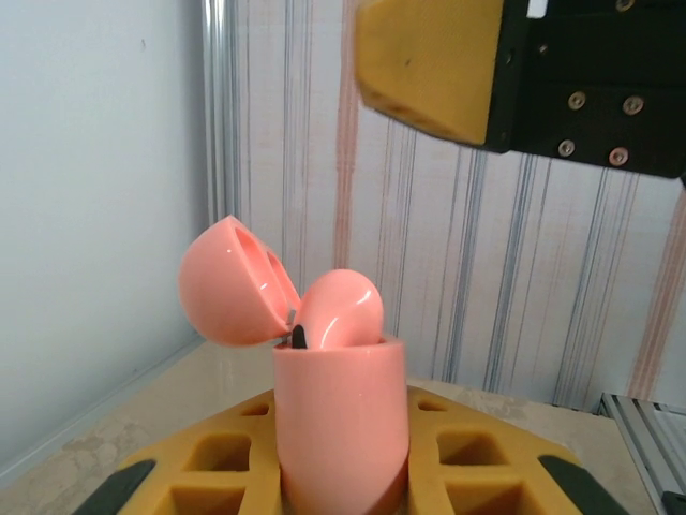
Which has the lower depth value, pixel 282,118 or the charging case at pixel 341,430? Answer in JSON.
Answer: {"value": "charging case at pixel 341,430"}
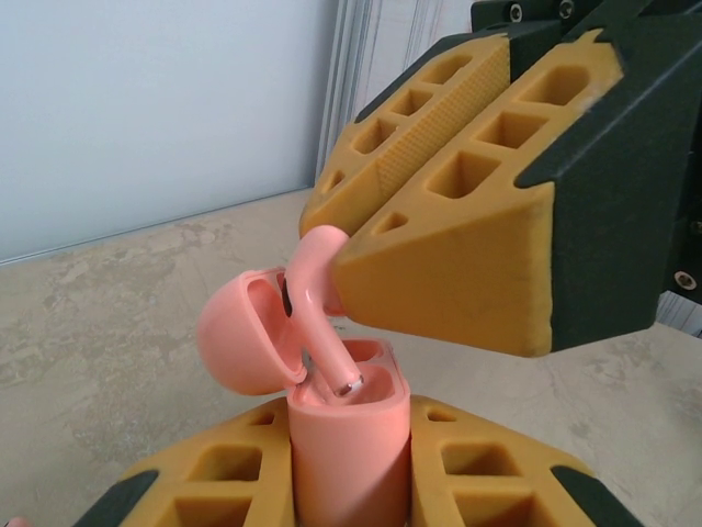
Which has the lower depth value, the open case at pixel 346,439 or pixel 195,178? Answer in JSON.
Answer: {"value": "open case at pixel 346,439"}
